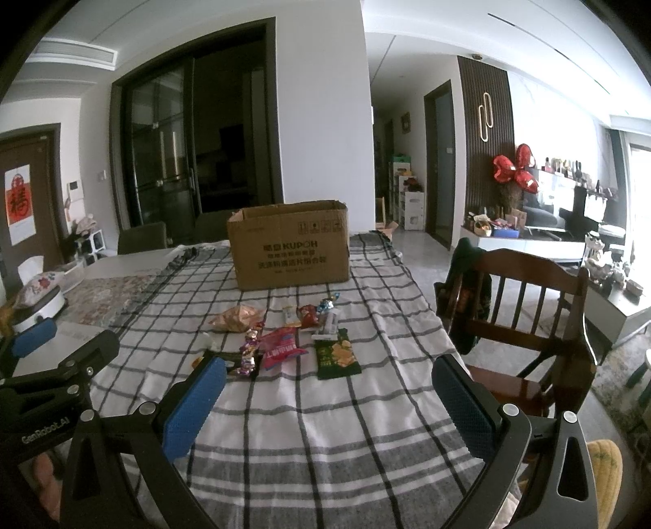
Q: On screen, relative to the brown cardboard box at (x=281, y=245), is the checked cloth at (x=290, y=449) up or down?
A: down
Q: Quick one: is the checked cloth at (x=290, y=449) farther from the lens than the brown cardboard box at (x=281, y=245), or closer?
A: closer
Q: is a 50 centimeters opening between the fingers too small for the brown cardboard box at (x=281, y=245)? True or false?
A: false
